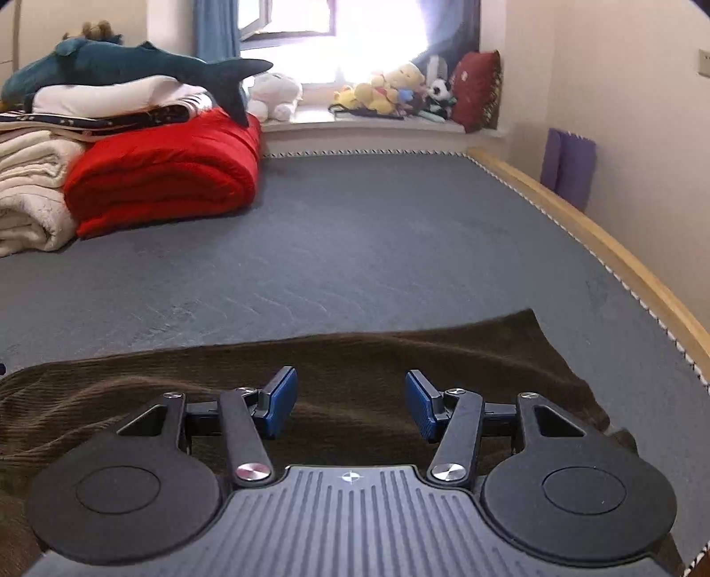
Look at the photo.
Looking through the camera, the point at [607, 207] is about 1.018 m away.
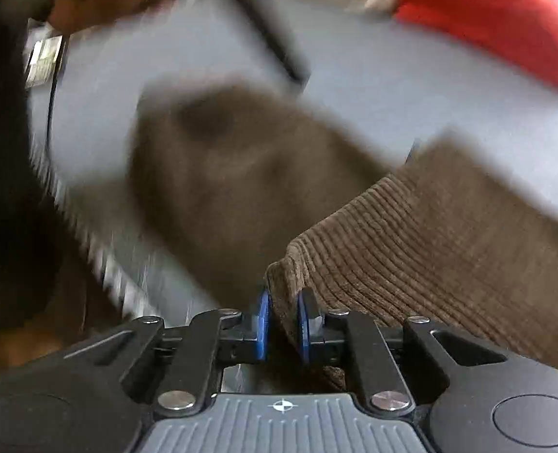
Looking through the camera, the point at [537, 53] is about 0.702 m away.
